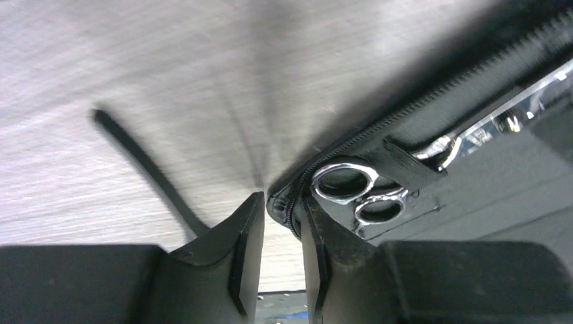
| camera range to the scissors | 10 cm. |
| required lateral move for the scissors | Right. |
